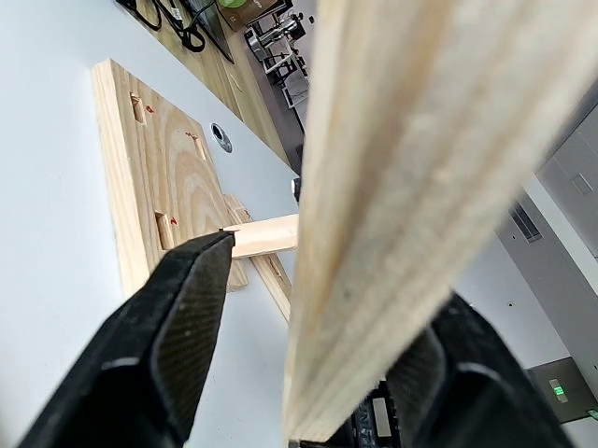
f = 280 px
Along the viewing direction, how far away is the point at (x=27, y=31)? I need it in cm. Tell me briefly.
The camera sees the point at (x=27, y=31) at a depth of 22.3 cm.
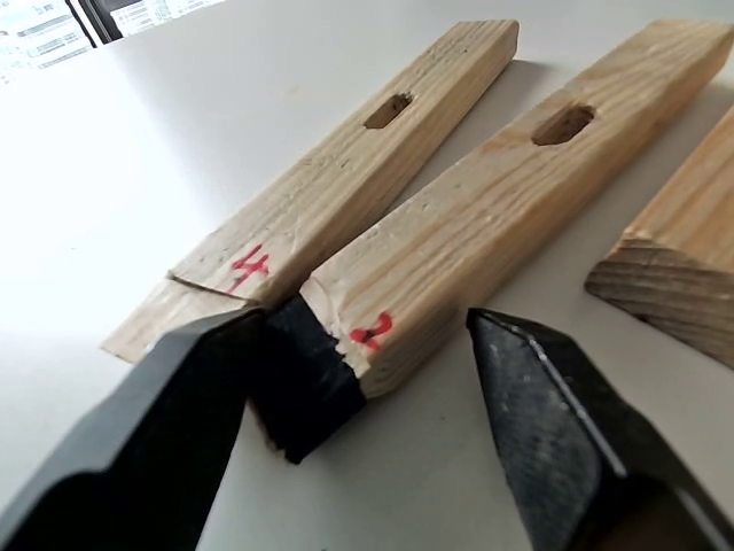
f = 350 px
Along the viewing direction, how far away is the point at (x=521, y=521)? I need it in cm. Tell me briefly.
The camera sees the point at (x=521, y=521) at a depth of 7.8 cm.
